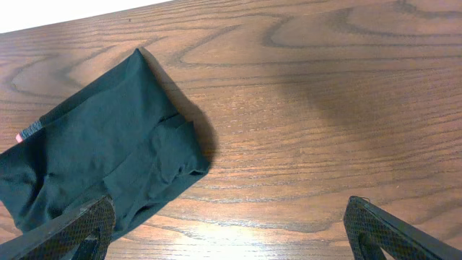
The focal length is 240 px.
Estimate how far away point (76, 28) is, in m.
0.396
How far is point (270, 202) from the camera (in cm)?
27.4
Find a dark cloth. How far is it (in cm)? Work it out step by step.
Pixel: (111, 145)
Edges: (15, 223), (176, 110)
Apparent span = √((176 - 15)² + (223 - 110)²) = 197 px
True span ≈ 26.0 cm
Depth = focal length · true span / apparent span = 240 · 26.0 / 197 = 31.7 cm
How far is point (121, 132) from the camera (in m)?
0.320
